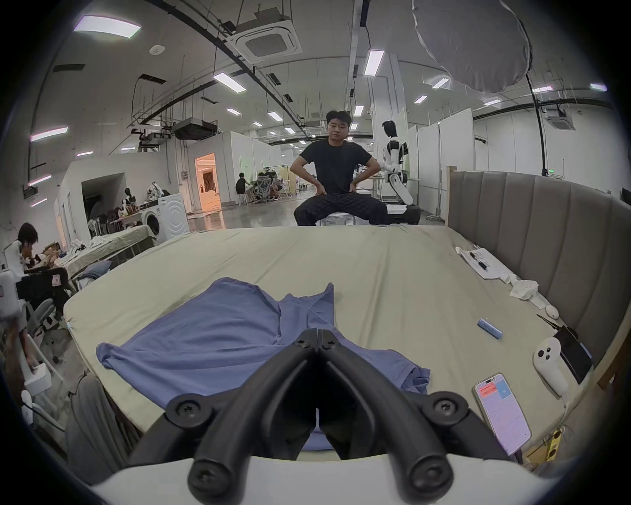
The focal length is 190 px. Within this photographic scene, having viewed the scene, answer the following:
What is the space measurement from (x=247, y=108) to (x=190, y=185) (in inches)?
155.76

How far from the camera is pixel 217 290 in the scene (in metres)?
0.492

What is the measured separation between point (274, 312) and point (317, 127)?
8.452 metres

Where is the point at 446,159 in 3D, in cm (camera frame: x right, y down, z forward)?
(216.8, -153.8, 233.9)

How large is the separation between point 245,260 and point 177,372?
0.511 meters

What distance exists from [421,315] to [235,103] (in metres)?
8.331

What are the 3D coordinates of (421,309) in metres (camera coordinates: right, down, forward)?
(0.243, 0.129, 0.373)

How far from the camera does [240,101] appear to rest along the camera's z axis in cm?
517.6

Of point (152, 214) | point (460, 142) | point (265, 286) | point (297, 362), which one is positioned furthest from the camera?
point (152, 214)

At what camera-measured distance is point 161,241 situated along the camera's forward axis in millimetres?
2263

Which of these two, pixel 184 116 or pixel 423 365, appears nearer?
pixel 423 365

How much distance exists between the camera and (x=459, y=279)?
0.450m

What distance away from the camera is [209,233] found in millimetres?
1201

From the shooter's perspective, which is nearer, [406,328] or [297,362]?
[297,362]

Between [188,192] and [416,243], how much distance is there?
8.437 metres

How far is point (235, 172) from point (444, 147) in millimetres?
6715

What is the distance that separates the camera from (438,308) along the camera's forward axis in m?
0.363

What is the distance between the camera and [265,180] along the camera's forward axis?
6.170 m

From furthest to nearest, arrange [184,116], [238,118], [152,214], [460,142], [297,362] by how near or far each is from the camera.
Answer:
1. [238,118]
2. [184,116]
3. [152,214]
4. [460,142]
5. [297,362]

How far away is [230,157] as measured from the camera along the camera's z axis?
6073mm

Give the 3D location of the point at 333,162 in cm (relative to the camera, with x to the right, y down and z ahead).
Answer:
(14.7, -72.2, 137.7)

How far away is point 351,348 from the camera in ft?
0.976

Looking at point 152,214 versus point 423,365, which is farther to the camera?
point 152,214
